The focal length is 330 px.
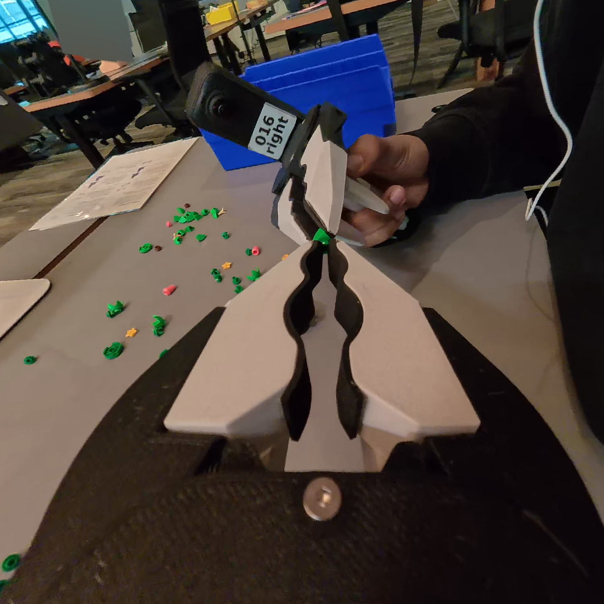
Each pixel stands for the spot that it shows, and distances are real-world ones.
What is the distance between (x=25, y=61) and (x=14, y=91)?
1.098 feet

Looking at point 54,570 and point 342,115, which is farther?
point 342,115

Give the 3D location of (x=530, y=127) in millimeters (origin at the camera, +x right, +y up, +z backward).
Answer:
(220, 167, -280)

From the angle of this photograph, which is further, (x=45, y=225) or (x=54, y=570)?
(x=45, y=225)

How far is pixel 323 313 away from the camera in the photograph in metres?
0.275

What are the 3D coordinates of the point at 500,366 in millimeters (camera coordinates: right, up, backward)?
(129, -40, -202)

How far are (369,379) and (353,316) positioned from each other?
29 millimetres

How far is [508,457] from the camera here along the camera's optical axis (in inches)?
2.31

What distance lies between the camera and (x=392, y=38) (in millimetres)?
3427

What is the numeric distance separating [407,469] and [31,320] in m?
0.461

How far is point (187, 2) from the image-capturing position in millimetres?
1789

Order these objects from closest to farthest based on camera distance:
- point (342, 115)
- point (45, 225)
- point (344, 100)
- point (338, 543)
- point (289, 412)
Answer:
point (338, 543) → point (289, 412) → point (342, 115) → point (344, 100) → point (45, 225)

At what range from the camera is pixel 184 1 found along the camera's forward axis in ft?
5.796

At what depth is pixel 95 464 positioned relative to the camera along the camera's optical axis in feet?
0.210

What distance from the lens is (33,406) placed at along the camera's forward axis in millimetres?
302

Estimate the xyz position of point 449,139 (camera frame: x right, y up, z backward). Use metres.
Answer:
(0.138, 0.151, -0.280)

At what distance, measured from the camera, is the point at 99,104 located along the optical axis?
7.070ft

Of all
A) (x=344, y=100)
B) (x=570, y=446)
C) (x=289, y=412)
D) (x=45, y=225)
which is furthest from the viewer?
(x=45, y=225)

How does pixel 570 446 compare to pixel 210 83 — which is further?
pixel 210 83

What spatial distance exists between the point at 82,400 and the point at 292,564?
0.303 m

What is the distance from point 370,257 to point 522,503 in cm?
26.6

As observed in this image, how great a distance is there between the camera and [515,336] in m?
0.211

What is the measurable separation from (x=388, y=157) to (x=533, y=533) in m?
0.237
